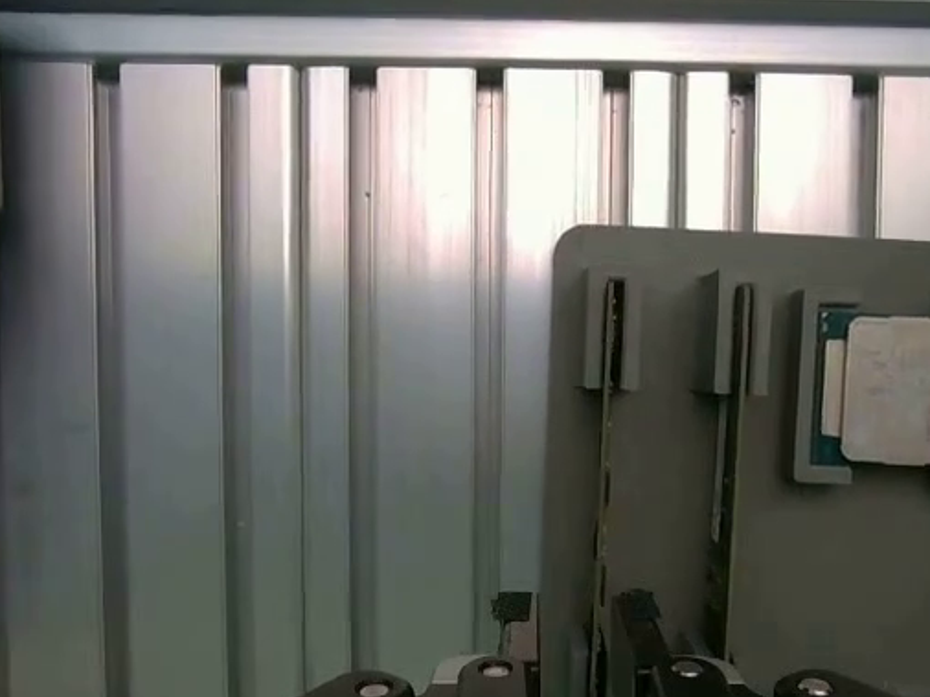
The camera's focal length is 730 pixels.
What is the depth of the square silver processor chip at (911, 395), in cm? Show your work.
Physical size ≈ 4.3 cm
Opposite edges: (911, 319), (911, 464)
Size in the image = 464 - 319 = 145 px
Distance = focal length * physical size / size in the image = 730 * 4.3 / 145 = 21.6 cm
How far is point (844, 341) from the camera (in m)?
0.212
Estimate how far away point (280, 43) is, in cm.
22.5
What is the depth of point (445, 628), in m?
0.233
